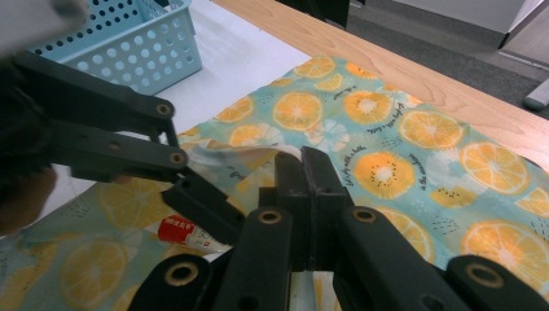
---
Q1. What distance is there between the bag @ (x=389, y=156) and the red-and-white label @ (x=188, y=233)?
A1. Roughly 177 millimetres.

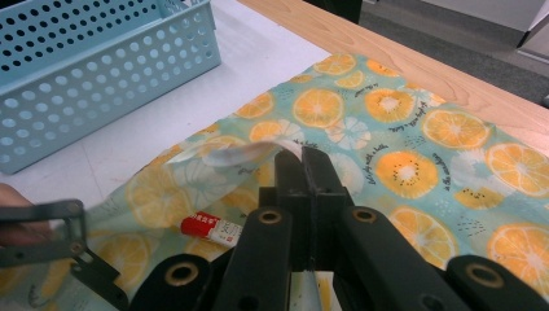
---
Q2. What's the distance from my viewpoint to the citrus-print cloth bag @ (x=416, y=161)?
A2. Roughly 236 millimetres.

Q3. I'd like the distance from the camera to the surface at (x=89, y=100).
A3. Roughly 289 millimetres.

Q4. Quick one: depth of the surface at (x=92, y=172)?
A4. Roughly 280 millimetres.

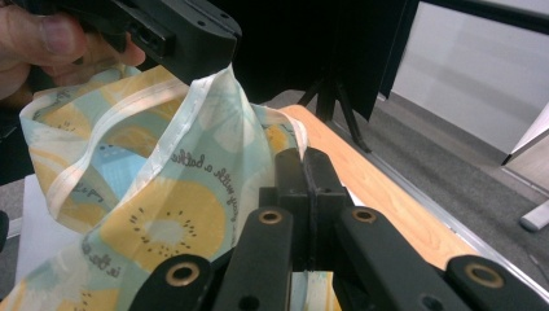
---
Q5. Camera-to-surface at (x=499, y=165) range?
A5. Roughly 1418 millimetres.

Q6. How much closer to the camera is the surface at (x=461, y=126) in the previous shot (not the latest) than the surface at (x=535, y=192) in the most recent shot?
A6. 1044 millimetres.

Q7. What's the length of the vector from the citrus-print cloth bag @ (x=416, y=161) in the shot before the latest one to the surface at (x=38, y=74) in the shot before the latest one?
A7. Roughly 504 millimetres.

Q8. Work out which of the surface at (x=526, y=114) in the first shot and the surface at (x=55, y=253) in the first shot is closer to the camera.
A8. The surface at (x=55, y=253) in the first shot.

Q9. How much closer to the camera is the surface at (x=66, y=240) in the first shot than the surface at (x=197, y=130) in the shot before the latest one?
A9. 62 millimetres.

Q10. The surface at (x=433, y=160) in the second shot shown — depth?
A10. Roughly 234 millimetres.

